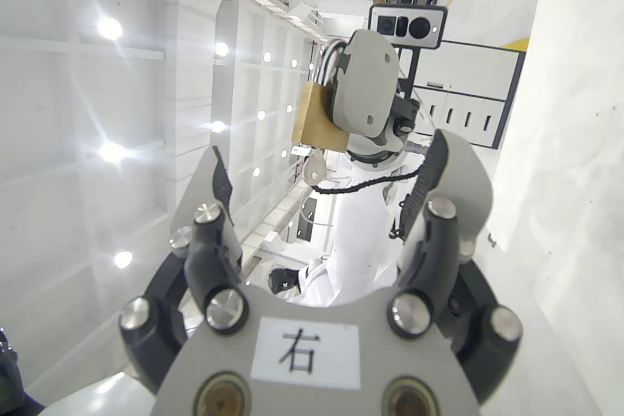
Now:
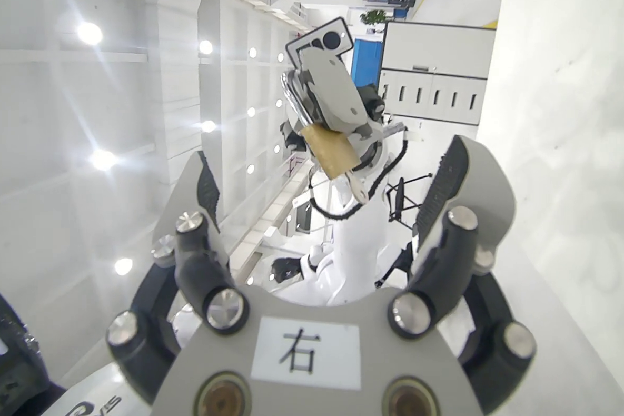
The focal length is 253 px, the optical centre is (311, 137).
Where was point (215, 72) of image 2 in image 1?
[229, 74]
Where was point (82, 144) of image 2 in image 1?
[92, 136]
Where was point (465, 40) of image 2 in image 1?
[483, 60]
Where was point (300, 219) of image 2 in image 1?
[302, 227]
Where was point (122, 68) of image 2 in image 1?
[139, 65]
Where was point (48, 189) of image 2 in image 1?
[56, 178]
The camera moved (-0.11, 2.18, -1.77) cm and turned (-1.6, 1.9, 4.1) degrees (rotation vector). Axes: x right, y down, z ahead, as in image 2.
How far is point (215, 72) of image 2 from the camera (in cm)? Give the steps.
Same point in image 1: (229, 74)
Lens distortion: small
Without the rotation = (229, 74) rotated by (1.6, -1.9, -4.1) degrees = (214, 72)
Shift in x = 214 - 215 = -1 px, too small to triangulate
Estimated depth ~ 530.5 cm
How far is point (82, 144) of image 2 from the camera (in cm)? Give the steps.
Same point in image 1: (92, 136)
Lens distortion: too large to triangulate
Estimated depth ~ 330.0 cm
